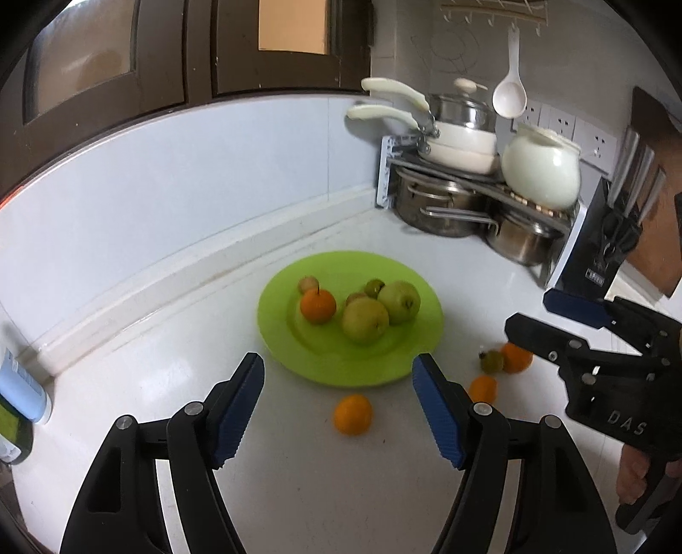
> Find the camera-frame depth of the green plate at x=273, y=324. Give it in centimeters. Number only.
28.4
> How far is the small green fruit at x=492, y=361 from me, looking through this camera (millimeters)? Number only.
239
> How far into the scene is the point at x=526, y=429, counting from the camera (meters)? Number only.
0.062
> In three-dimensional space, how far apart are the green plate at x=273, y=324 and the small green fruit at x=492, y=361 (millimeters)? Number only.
246
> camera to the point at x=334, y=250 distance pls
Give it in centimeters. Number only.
39.0
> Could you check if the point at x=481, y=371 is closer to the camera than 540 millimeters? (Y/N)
Y
